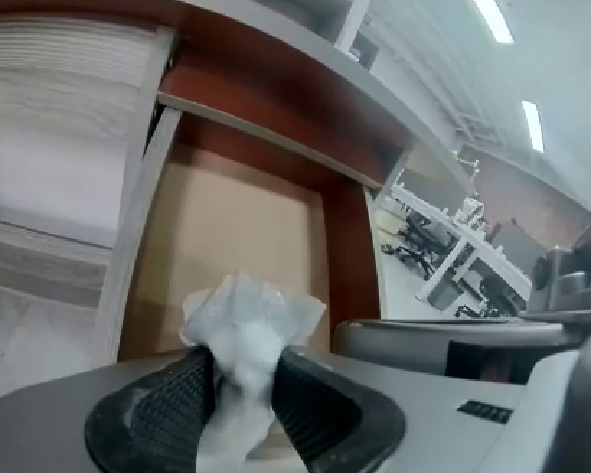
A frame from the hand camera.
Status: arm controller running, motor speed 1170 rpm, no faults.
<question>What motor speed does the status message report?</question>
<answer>1170 rpm</answer>
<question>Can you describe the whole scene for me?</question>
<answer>A gripper with two dark jaws holds something white and crumpled in front of an open, empty-looking drawer. The view is tilted, and behind it is a bright room with white desks, dark chairs and ceiling lights.</answer>
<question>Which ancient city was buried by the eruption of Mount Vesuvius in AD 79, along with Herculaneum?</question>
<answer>Pompeii</answer>
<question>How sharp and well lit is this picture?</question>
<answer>The room is brightly lit, but the image is rather soft and hazy.</answer>
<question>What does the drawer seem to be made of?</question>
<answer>Wood or a wood-like board</answer>
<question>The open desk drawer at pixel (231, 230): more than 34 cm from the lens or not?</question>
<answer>No</answer>
